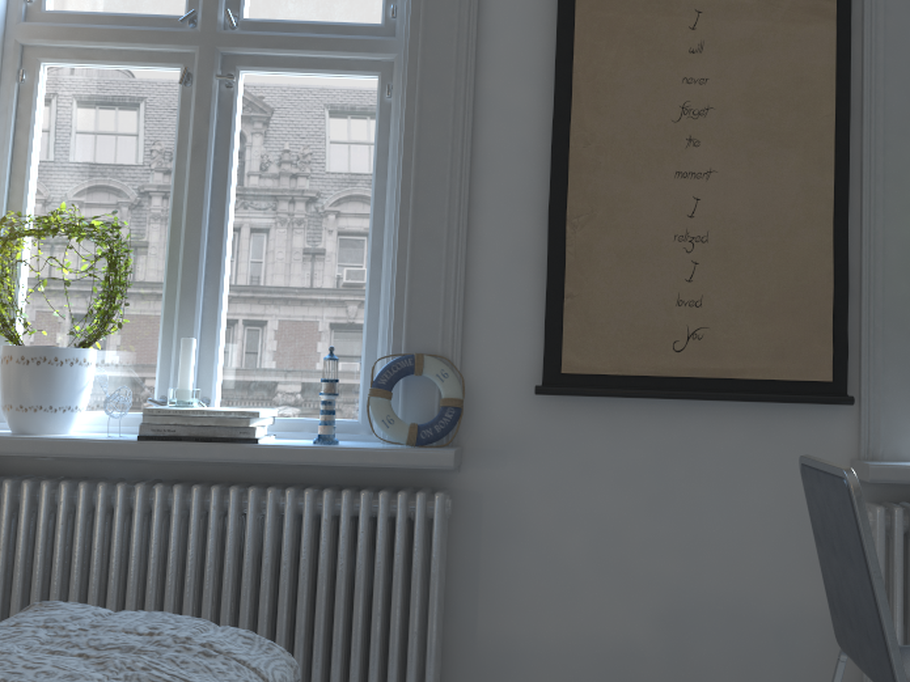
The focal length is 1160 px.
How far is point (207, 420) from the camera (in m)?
2.792
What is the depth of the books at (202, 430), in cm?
280.6
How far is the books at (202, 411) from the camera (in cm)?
280.5
